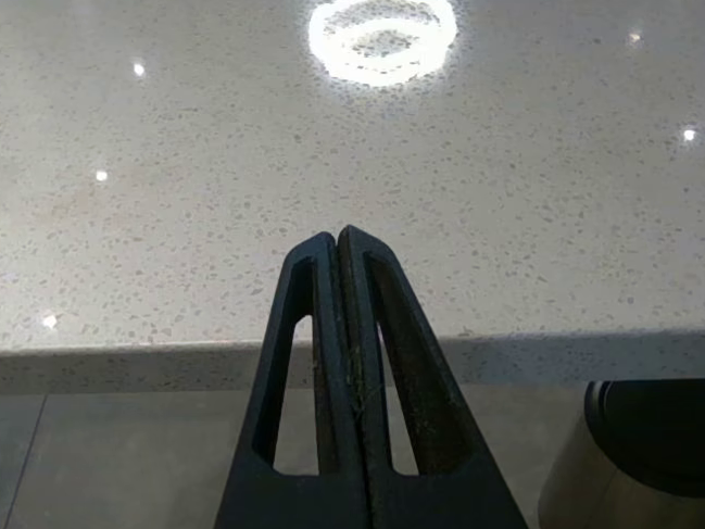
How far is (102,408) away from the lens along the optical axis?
4.017 ft

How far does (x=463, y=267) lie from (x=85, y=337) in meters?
0.18

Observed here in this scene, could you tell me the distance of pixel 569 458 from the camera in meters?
0.94

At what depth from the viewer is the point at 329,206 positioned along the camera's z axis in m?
0.37

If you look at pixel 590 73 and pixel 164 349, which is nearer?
pixel 164 349

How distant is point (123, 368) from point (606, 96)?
1.009 ft

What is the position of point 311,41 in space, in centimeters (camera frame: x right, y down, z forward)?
(-2.9, -15.2, 48.3)

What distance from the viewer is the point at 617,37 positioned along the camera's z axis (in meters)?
0.46

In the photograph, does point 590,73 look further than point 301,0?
No

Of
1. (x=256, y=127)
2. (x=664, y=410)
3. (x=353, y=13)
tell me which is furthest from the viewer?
(x=664, y=410)

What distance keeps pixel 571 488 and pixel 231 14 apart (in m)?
0.75

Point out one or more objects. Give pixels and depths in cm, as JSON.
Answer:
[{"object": "black-lidded steel bin", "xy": [654, 480], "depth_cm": 81.6}]

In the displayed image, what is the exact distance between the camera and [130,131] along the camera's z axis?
1.385ft

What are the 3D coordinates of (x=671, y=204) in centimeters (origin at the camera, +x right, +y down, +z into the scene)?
(15.3, -2.9, 35.5)

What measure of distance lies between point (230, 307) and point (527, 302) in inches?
5.21

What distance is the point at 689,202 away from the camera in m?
0.35

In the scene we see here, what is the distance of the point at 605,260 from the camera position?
0.33 meters

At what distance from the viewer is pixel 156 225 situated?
36.3 centimetres
